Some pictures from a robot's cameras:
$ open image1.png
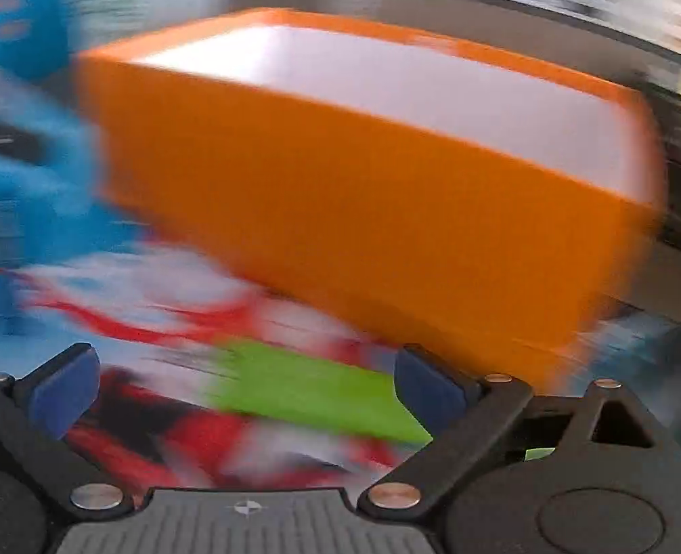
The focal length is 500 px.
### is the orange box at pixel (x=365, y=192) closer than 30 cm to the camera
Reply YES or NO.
YES

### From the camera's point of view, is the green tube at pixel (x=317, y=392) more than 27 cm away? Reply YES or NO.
NO

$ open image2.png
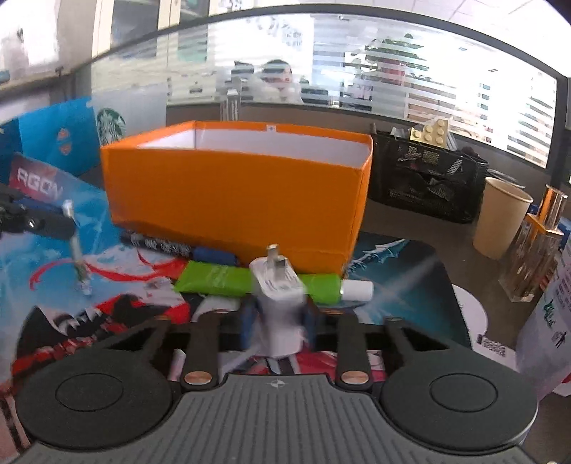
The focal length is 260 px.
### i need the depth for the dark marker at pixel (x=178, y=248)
roughly 24.3 cm

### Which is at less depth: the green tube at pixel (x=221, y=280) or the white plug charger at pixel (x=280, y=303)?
the white plug charger

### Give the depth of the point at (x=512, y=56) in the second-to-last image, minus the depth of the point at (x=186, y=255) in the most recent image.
7.2 cm

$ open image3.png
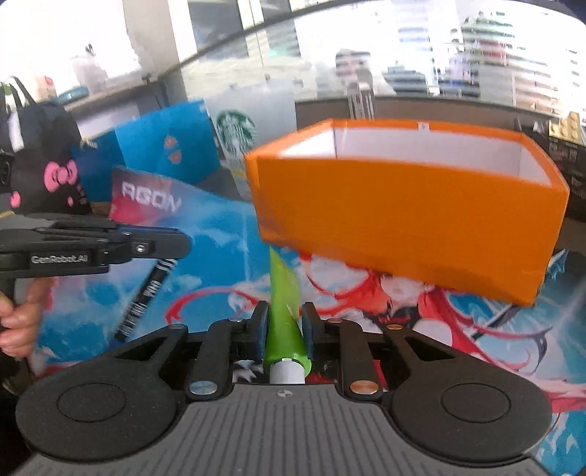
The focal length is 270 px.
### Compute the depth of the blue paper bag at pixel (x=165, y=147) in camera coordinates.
roughly 51.6 cm

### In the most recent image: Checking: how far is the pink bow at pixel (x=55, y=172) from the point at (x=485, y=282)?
roughly 79.0 cm

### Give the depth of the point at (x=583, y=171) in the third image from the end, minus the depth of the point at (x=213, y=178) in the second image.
11.8 cm

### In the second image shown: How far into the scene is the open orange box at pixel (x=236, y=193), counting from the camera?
roughly 20.8 cm

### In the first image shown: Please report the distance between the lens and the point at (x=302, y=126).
roughly 19.3 cm

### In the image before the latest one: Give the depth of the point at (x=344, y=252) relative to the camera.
roughly 20.3 cm

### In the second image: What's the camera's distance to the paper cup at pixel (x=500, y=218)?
roughly 24.2 cm

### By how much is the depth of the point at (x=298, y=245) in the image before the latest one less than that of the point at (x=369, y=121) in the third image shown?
13.3 cm

